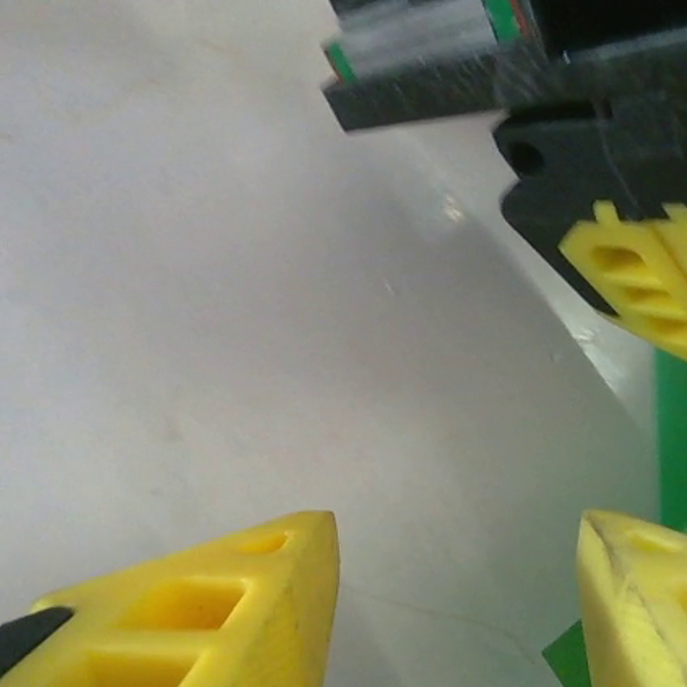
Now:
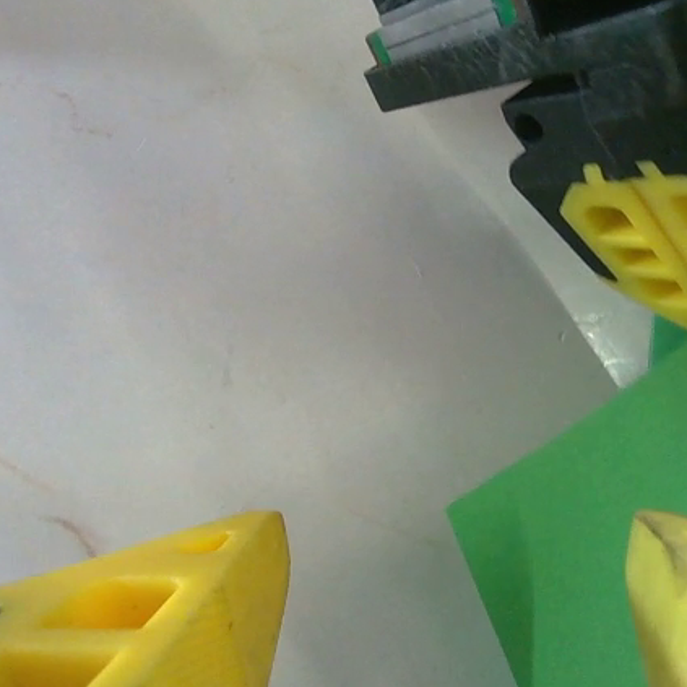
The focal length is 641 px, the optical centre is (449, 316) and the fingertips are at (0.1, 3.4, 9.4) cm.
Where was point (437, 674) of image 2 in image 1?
out of view
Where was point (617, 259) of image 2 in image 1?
[622, 296]
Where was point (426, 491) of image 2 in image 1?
[415, 549]
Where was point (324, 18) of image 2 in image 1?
out of view
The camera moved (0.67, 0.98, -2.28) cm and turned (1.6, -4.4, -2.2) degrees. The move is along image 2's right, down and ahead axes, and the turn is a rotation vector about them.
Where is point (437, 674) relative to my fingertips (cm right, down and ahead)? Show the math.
Same point in image 1: out of view, so can't triangulate
Depth ≈ 14.0 cm
Right of the camera = (x − centre x) × depth ÷ focal length = (437 − 449) × 14.0 ÷ 641 = -0.3 cm
Down from the camera = (y − centre y) × depth ÷ focal length = (674 − 316) × 14.0 ÷ 641 = 7.8 cm
Offset = (right, down, depth) − fingertips = (-0.3, 7.8, 14.0) − (0.1, 3.4, 9.4) = (-0.4, 4.4, 4.6) cm
If I closed now, would that point be between the fingertips? no
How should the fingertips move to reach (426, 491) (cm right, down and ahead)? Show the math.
Same point in image 1: (415, 549)
Lens distortion: small
Corrected for the turn = (415, 549) rotated by (-1.6, 4.4, 2.2) degrees = (455, 569)
Disparity in y = 569 − 491 = 78 px
Pixels from centre = 569 − 316 = 253 px
Depth = (focal length × move down − pixels from centre × move ahead) ÷ disparity = (641 × 0.98 − 253 × (-2.28)) ÷ 78 = (628.18 − (-576.84)) ÷ 78 = 1205.02 ÷ 78 = 15.4 cm
Right of the camera = (x − centre x) × depth ÷ focal length = (426 − 449) × 15.4 ÷ 641 = -0.6 cm
Down from the camera = (y − centre y) × depth ÷ focal length = (491 − 316) × 15.4 ÷ 641 = 4.2 cm
Offset = (right, down, depth) − fingertips = (-0.6, 4.2, 15.4) − (0.1, 3.4, 9.4) = (-0.7, 0.8, 6.0) cm
If I closed now, would that point be between the fingertips? no
